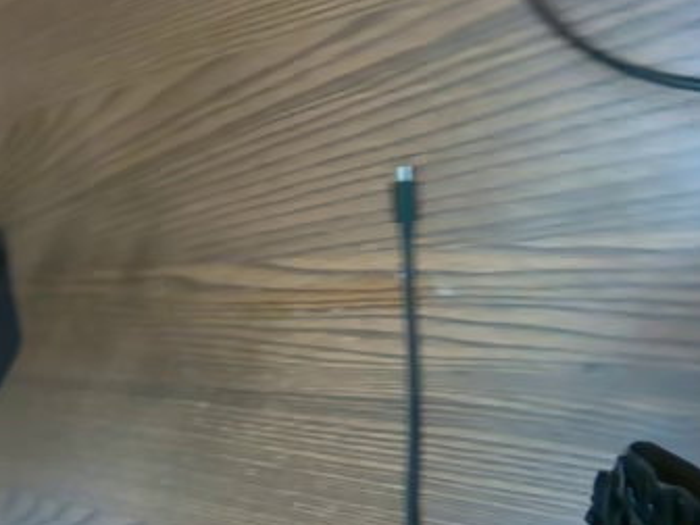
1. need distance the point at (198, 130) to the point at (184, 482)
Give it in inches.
8 in
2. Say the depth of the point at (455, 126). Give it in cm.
32 cm
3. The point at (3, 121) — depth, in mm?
487 mm
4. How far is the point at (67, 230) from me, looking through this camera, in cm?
46 cm
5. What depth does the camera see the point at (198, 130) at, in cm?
39 cm
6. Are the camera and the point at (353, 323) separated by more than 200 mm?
Yes
